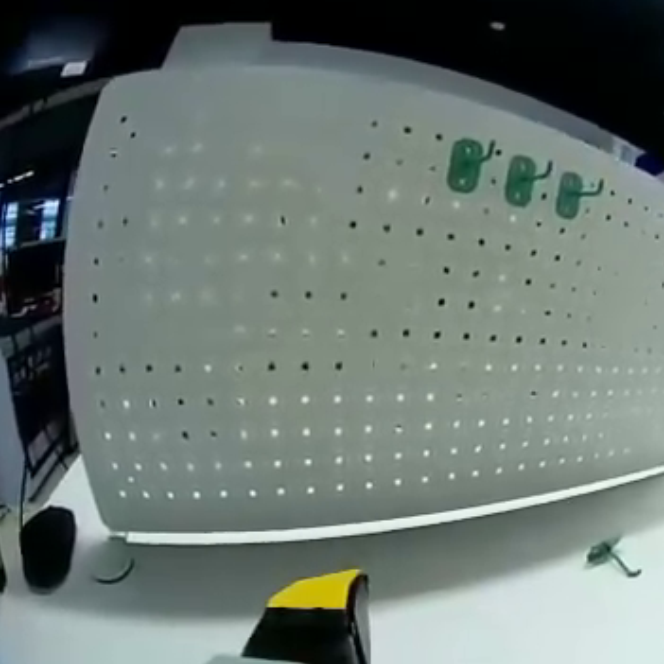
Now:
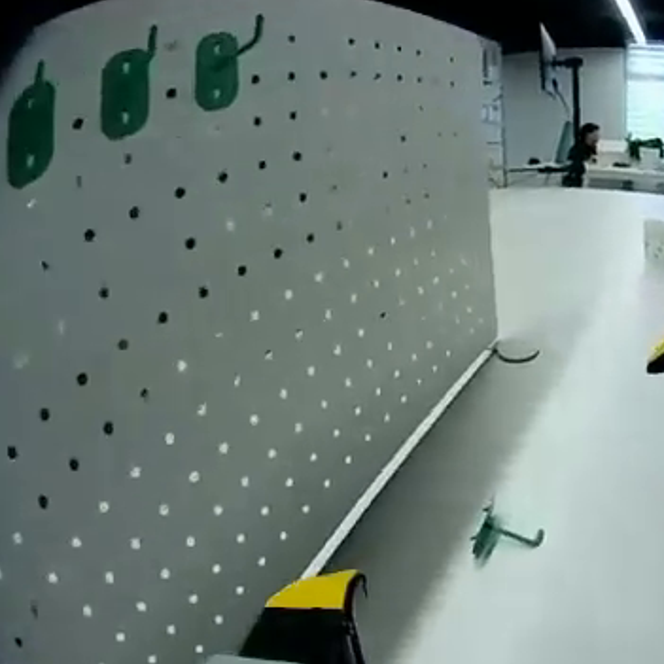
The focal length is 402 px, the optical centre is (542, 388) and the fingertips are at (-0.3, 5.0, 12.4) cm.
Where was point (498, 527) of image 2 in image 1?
[614, 553]
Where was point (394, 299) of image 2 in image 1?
[606, 388]
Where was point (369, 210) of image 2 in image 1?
[598, 318]
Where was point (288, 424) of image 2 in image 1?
[500, 415]
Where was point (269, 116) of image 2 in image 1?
[547, 224]
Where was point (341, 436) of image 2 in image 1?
[526, 448]
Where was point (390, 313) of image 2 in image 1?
[600, 395]
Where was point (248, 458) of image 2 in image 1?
[468, 415]
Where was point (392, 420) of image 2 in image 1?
[565, 465]
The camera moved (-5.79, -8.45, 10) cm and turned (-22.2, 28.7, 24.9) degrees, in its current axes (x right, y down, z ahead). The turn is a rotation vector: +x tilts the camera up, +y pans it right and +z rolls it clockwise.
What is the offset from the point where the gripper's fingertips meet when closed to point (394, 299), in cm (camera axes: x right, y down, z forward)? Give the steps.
Same point in image 1: (606, 388)
Lens distortion: too large to triangulate
Depth ≈ 28.8 cm
Right of the camera ≈ -11.3 cm
Down from the camera ≈ -6.8 cm
Offset = (right, down, depth) - fingertips = (-11.3, -6.8, 28.8) - (-0.3, 5.0, 12.4) = (-11.0, -11.8, 16.4) cm
If I closed now, would that point be between the fingertips? no
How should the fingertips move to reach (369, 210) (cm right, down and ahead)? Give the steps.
Same point in image 1: (598, 318)
Lens distortion: too large to triangulate
Depth ≈ 23.8 cm
Right of the camera ≈ -11.8 cm
Down from the camera ≈ -12.2 cm
Offset = (right, down, depth) - fingertips = (-11.8, -12.2, 23.8) - (-0.3, 5.0, 12.4) = (-11.5, -17.2, 11.4) cm
If I closed now, would that point be between the fingertips? no
